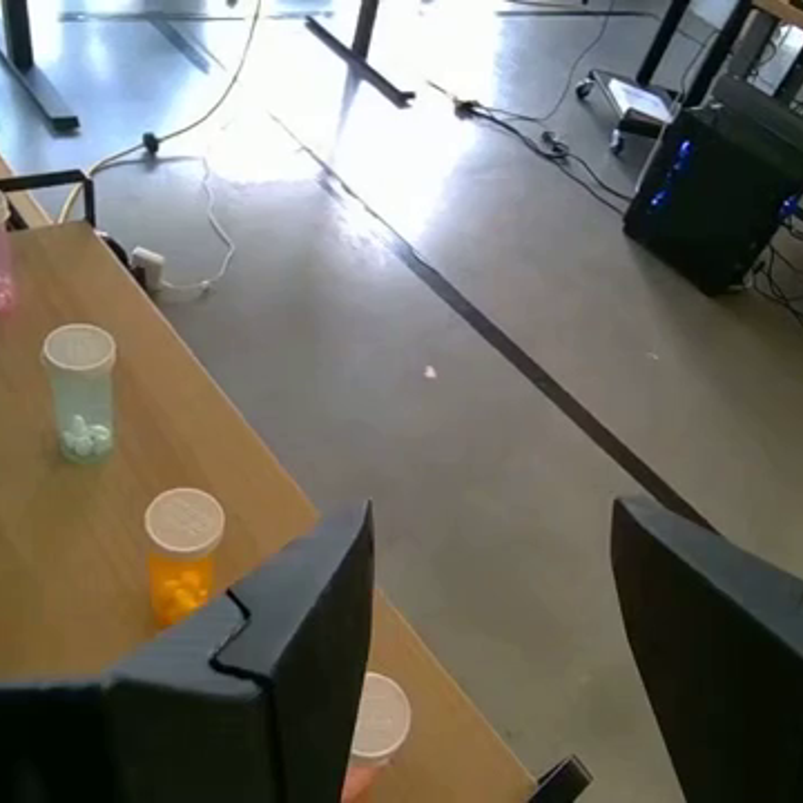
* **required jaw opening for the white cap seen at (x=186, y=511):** 26 mm.
